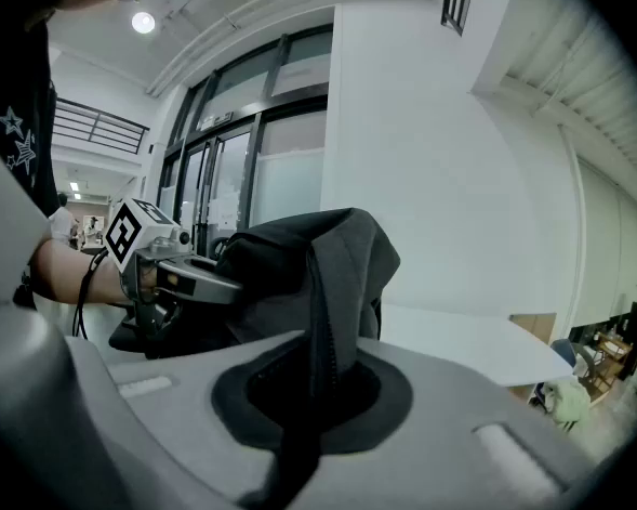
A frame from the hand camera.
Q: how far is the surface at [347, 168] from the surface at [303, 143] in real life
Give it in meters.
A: 0.826
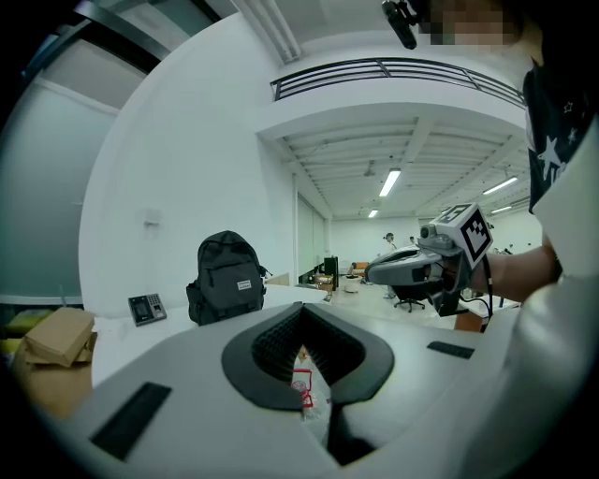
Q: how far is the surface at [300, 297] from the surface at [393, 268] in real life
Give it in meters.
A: 0.854
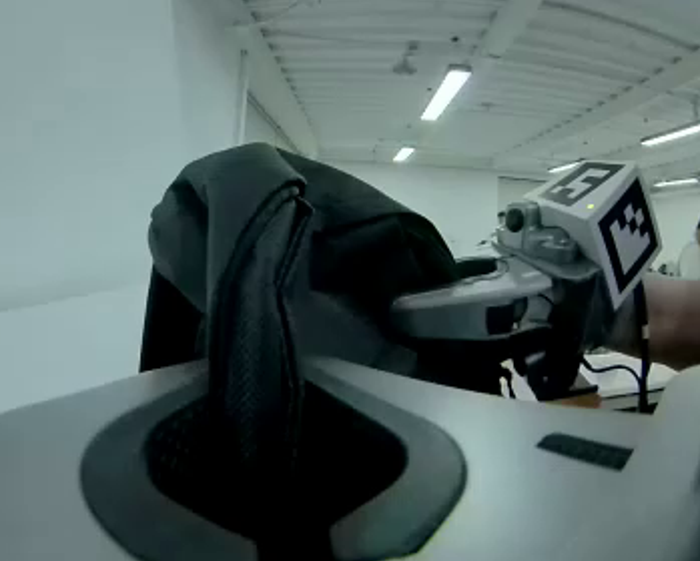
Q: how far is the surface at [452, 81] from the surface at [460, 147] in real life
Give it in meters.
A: 3.439
